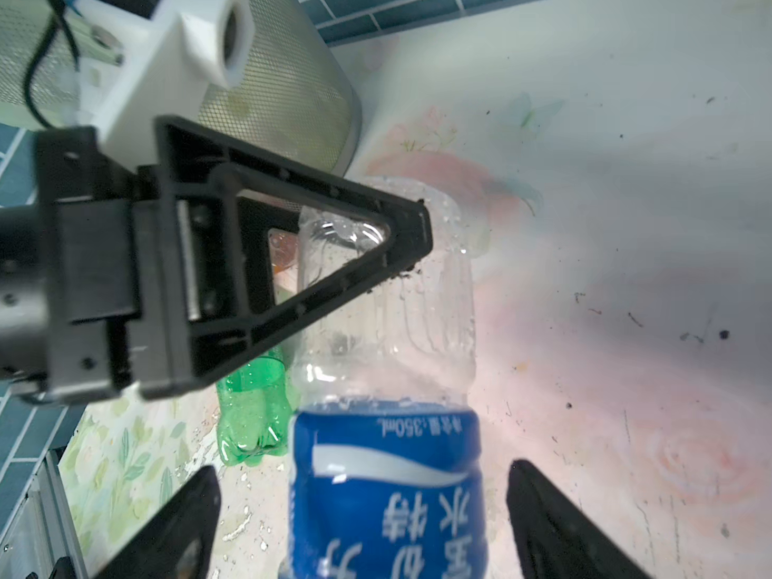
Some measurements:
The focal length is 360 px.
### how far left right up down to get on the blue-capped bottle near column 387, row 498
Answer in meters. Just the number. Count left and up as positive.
[-0.008, -0.003]

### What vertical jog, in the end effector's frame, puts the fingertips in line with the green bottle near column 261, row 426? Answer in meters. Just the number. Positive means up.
-0.144

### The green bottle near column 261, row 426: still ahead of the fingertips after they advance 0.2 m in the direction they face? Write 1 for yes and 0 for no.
0

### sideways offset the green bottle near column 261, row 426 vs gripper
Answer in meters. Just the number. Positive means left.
+0.077

